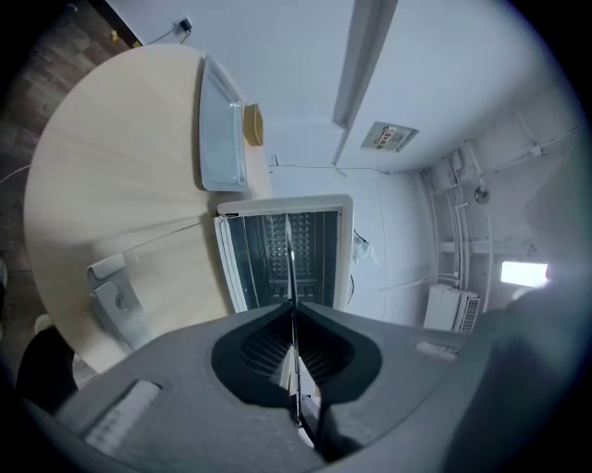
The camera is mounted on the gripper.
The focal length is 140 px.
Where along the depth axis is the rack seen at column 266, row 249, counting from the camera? 0.518 m.
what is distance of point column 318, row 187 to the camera 1.834 m.
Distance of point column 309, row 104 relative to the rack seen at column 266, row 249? Around 1.318 m, point to point.
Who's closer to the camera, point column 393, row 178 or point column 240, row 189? Point column 240, row 189.
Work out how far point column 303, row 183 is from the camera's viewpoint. Depth: 1.836 m.
